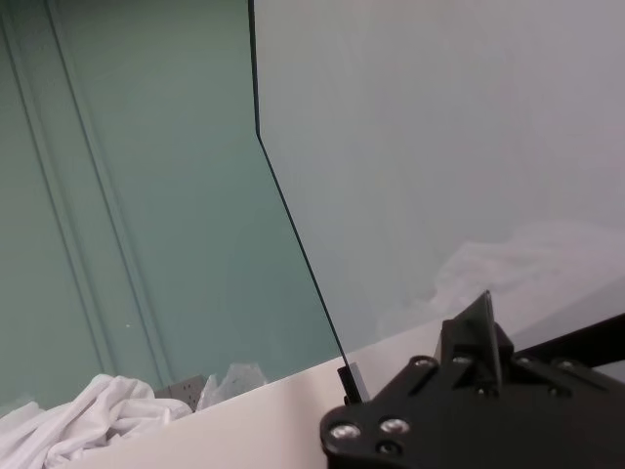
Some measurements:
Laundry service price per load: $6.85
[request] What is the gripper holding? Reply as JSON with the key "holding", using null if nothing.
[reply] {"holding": null}
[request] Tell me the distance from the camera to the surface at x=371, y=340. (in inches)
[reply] 25.7
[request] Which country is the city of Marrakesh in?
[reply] Marrakesh is in Morocco.
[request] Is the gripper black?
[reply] Yes, the gripper is black.
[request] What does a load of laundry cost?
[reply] A load of laundry costs $6.85.
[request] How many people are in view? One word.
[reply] Zero
